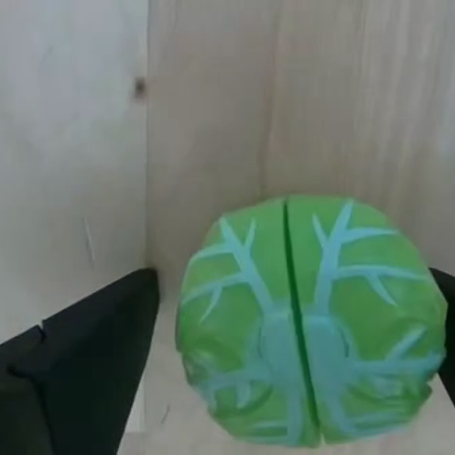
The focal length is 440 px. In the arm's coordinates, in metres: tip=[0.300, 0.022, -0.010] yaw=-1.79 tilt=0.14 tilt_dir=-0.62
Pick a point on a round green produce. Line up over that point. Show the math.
Round green produce: at (310, 322)
Where the gripper would land: (287, 291)
Gap right in the image ≈ -0.001 m
Gap up in the image ≈ 0.008 m (measured parallel to the ground, though from here the point appears below the landing spot)
Image right, in the arm's axes = (cos(yaw), sin(yaw)) = (cos(-1.79), sin(-1.79)) = (-0.217, -0.976)
Image up, in the arm's axes = (-sin(yaw), cos(yaw)) = (0.976, -0.217)
Move = gap right · image right + gap up · image up = -0.001 · (-0.217, -0.976) + 0.008 · (0.976, -0.217) = (0.008, -0.001) m
Target = tip + move = (0.300, 0.022) + (0.008, -0.001) = (0.308, 0.021) m
Distance to move = √(0.008² + (-0.001)²) = 0.008 m
Lined up before the move (within 0.02 m)? 0.008 < 0.02, so yes
